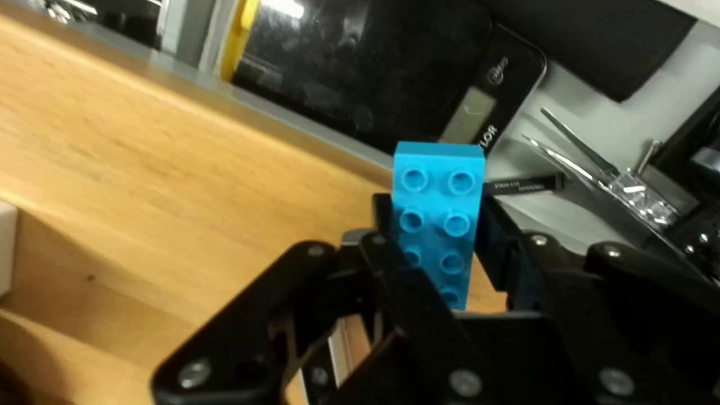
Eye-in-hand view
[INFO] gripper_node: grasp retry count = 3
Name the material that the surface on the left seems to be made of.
Light-coloured wood
Taking 100 millimeters as the threshold, is the surface at 355,126 beyond it from the camera? Yes or no?
yes
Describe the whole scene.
A black gripper holds a bright blue toy brick with round studs above a light wooden surface. Behind it is a pale container or drawer holding a dark scale, some metal tools and other dark items.
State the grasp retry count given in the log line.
3
Figure out the depth difference between the black scale at 366,61 and the closer surface at 114,231
Tell me briefly.
by 82 millimeters
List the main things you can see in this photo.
Toy brick, gripper, scale, metal tools, wood
